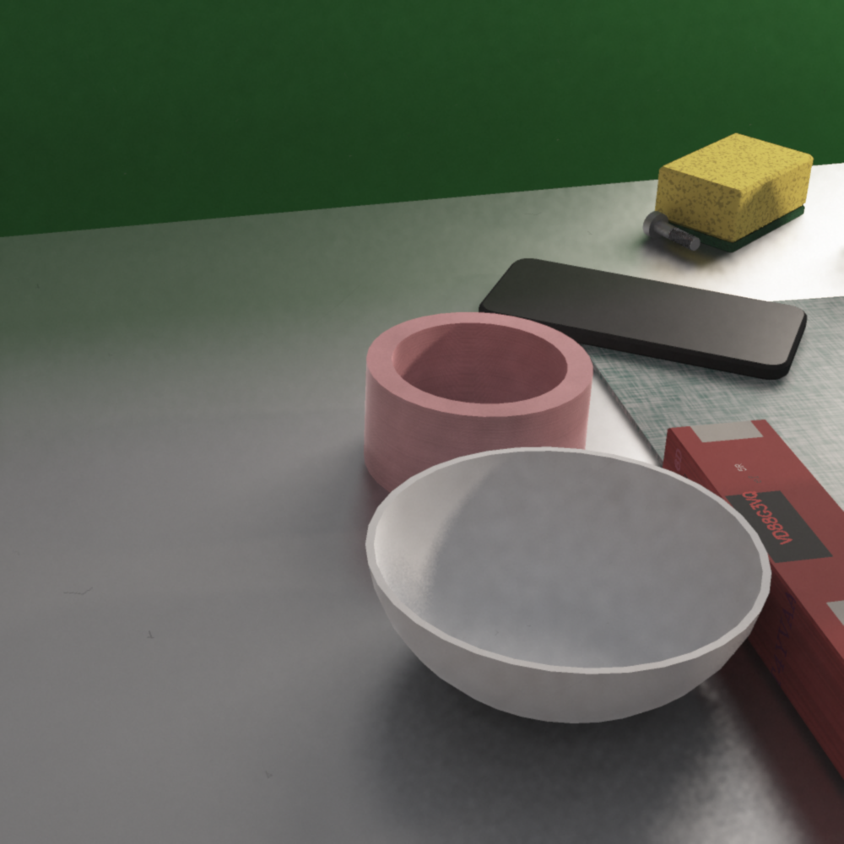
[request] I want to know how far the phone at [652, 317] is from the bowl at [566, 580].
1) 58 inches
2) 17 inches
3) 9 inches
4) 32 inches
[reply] 3
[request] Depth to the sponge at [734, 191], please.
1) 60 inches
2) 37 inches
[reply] 2
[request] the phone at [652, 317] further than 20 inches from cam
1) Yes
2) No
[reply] 1
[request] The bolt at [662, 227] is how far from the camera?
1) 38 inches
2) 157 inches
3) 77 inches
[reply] 1
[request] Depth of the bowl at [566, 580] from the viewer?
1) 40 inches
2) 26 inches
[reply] 2
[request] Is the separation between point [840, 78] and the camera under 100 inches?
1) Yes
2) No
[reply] 1
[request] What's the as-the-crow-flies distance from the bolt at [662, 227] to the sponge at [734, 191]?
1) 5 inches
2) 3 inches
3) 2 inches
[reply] 3
